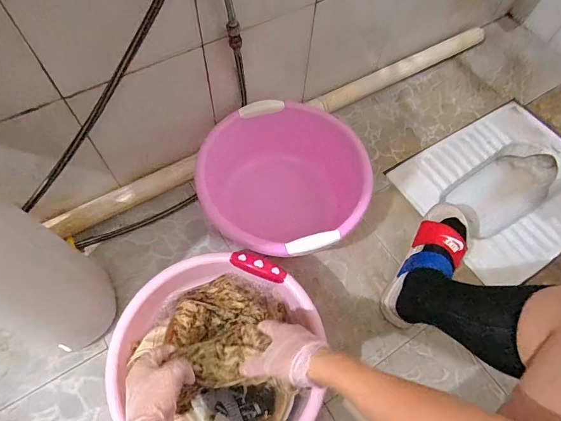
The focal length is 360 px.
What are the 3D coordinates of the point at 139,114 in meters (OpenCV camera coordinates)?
(-0.276, -0.188, 0.709)

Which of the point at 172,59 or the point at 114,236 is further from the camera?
the point at 114,236

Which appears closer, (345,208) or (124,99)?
(124,99)

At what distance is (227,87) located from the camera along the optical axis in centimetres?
74.6

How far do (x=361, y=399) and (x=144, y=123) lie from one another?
62.4cm

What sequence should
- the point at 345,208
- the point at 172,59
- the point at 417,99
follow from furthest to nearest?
the point at 417,99
the point at 345,208
the point at 172,59

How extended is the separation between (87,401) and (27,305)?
214 millimetres

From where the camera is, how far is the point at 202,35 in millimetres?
629

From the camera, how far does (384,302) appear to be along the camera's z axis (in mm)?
733

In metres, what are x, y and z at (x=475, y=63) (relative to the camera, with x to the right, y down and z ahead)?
(0.583, -0.442, 1.105)

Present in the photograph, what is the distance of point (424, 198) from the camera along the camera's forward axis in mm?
859

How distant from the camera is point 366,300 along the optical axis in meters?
0.75

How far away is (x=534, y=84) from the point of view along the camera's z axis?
103.5 centimetres

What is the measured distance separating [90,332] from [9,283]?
178mm

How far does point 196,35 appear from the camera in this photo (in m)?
0.63

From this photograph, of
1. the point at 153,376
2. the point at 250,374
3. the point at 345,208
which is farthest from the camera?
the point at 345,208

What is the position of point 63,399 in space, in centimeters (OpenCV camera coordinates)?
(-39.3, 34.1, 65.1)

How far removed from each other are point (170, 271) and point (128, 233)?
240 mm

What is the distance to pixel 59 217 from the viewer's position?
0.74 m

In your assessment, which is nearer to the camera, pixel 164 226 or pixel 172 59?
pixel 172 59

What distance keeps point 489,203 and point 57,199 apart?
1097mm

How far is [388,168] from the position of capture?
913 millimetres

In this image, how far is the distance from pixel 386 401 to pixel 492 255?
1.876ft
